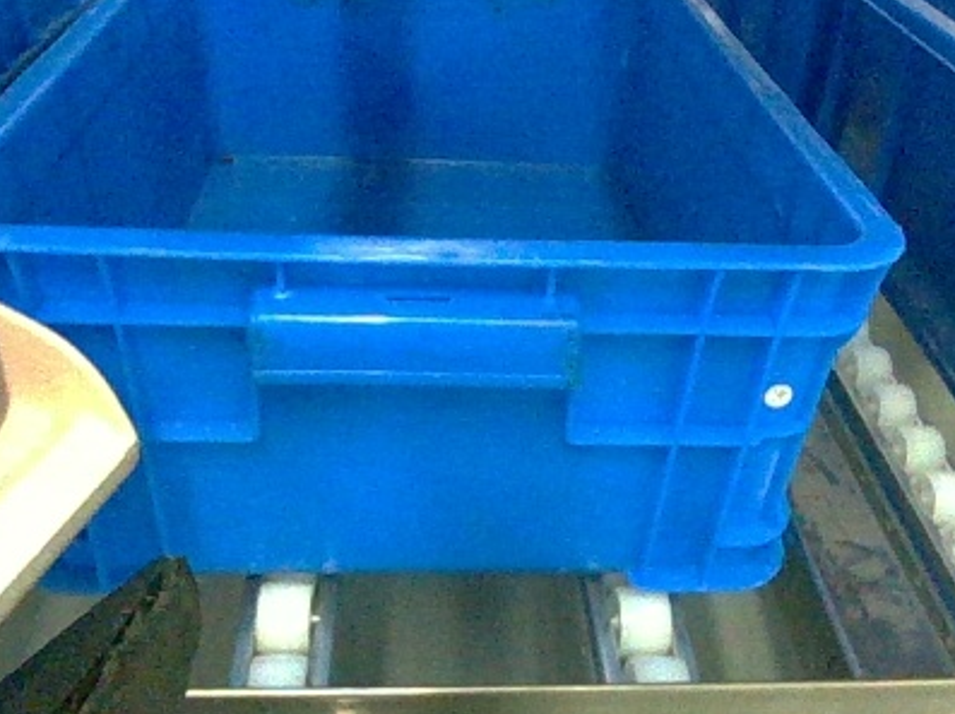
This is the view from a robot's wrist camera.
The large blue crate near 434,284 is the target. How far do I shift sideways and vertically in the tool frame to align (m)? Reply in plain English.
The gripper should go 0.029 meters left and 0.054 meters down.
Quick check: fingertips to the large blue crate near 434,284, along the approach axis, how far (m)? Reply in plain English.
0.194 meters more.
